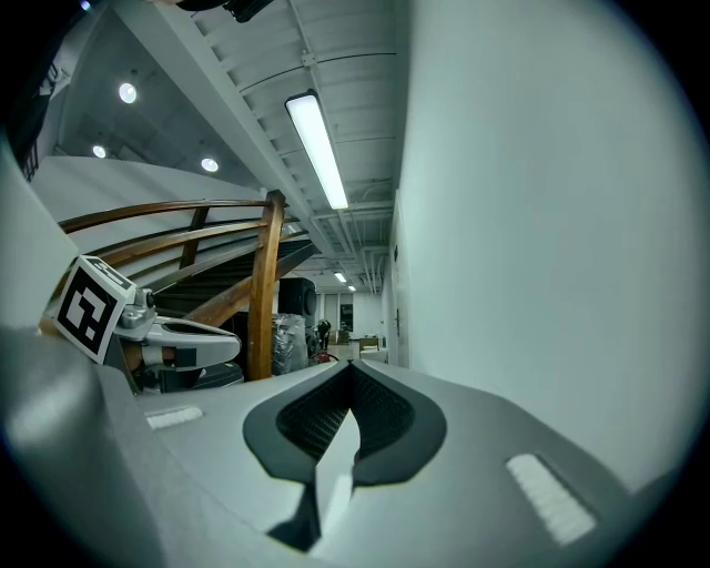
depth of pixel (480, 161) 0.26 meters
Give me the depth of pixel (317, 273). 3.35 meters
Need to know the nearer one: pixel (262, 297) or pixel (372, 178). pixel (262, 297)
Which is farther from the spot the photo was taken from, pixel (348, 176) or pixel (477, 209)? pixel (348, 176)
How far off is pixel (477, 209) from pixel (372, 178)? 1.62 meters
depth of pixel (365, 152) 1.31 meters
